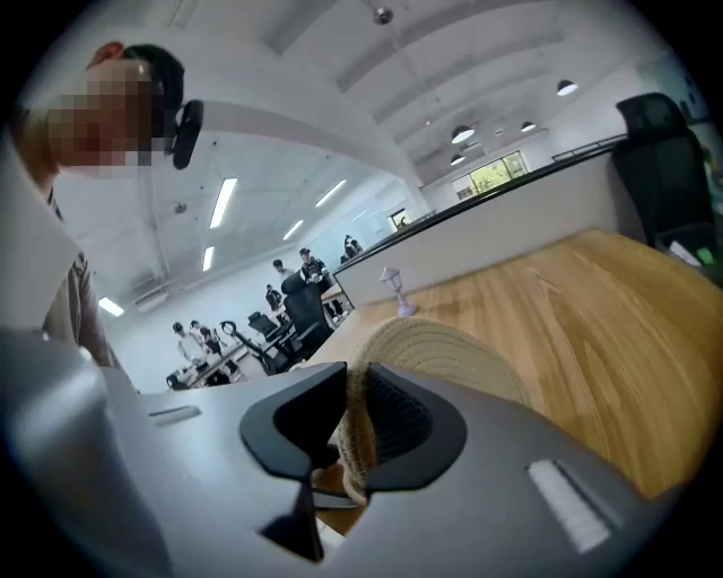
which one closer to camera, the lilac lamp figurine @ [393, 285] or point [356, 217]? The lilac lamp figurine @ [393, 285]
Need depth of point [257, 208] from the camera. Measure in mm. Approximately 4491 mm
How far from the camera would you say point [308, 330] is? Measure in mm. Approximately 1249 mm
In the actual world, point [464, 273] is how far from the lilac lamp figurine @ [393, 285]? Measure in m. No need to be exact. Approximately 0.34 m
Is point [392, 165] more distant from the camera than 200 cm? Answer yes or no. Yes
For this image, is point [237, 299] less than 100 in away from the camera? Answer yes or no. No
